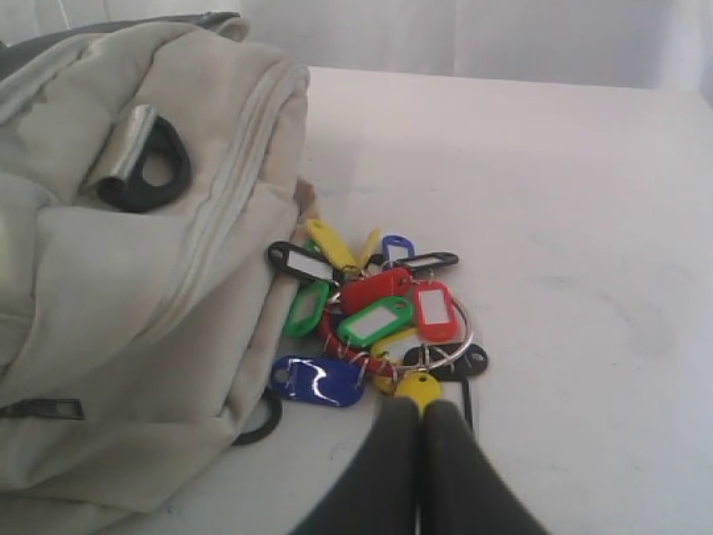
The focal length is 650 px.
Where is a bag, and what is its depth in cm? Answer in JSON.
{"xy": [145, 317], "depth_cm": 20.6}
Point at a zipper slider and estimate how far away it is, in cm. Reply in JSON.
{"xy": [36, 408], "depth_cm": 25.0}
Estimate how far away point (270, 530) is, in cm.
27.3
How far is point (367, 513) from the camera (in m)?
0.079
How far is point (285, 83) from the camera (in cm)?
30.3
